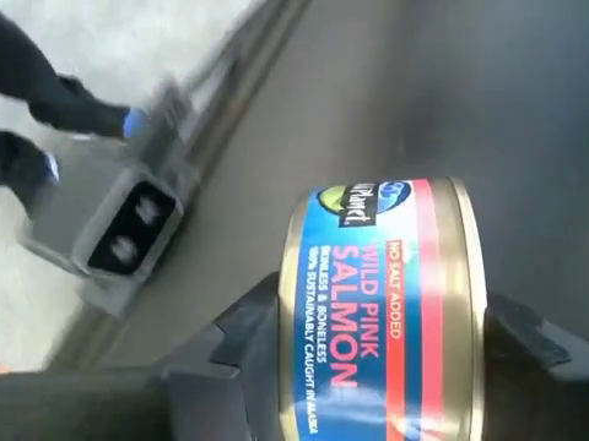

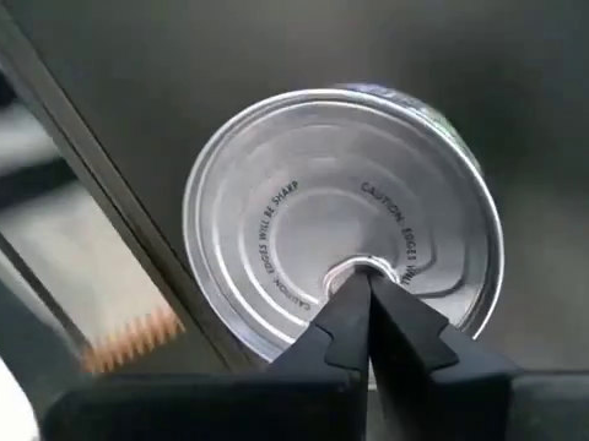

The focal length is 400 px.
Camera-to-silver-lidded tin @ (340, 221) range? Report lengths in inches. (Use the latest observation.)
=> 4.2 in
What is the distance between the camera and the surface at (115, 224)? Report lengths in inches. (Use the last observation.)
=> 6.5 in
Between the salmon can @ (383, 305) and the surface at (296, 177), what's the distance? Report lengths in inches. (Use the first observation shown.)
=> 5.2 in
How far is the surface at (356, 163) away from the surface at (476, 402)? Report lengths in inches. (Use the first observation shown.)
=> 5.6 in
